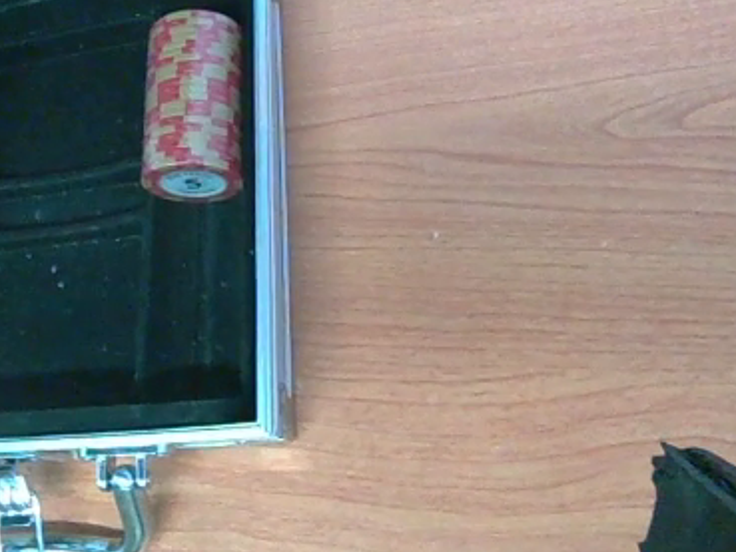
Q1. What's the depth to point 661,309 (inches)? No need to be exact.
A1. Relative to the camera, point 661,309 sits at a depth of 11 in.

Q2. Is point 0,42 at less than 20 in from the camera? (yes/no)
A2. Yes

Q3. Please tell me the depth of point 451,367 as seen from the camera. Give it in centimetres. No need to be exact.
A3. Relative to the camera, point 451,367 sits at a depth of 29 cm.

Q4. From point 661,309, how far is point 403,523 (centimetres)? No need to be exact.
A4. In the real scene, point 661,309 and point 403,523 are separated by 11 cm, point to point.

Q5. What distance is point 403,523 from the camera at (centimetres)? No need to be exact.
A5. Looking through the camera, point 403,523 is about 27 cm away.

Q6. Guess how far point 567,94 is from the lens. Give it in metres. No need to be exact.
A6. In camera coordinates, point 567,94 has a depth of 0.31 m.

